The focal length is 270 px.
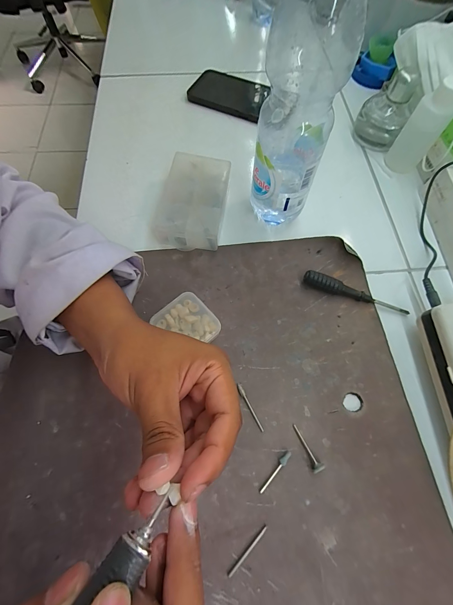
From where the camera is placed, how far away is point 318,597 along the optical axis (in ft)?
0.67

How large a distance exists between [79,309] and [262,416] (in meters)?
0.18

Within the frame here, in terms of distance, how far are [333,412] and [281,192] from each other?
0.22 metres

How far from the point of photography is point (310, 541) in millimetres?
217

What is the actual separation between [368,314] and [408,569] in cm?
21.3

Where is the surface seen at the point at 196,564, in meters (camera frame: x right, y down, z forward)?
(-0.013, 0.115, 0.119)

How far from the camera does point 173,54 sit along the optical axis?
28.55 inches

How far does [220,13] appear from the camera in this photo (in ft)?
2.19

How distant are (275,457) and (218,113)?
0.47 meters

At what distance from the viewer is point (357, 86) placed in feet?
1.53

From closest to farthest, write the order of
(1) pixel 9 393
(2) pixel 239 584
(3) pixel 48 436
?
(2) pixel 239 584 → (3) pixel 48 436 → (1) pixel 9 393

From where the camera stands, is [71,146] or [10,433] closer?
[10,433]

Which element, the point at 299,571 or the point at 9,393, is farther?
the point at 9,393

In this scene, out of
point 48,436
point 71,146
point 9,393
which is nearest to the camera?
point 48,436

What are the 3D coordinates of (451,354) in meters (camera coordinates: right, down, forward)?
(0.197, 0.045, 0.237)

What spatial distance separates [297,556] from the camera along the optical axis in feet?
0.70

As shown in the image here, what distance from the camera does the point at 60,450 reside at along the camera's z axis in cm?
23.9

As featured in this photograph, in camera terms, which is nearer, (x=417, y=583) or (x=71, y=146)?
(x=417, y=583)

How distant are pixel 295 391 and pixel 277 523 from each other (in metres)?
0.11

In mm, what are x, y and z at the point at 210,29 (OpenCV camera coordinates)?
(-43, -719, 714)

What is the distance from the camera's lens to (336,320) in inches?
11.52

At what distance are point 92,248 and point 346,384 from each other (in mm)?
266

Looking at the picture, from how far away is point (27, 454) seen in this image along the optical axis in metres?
0.24
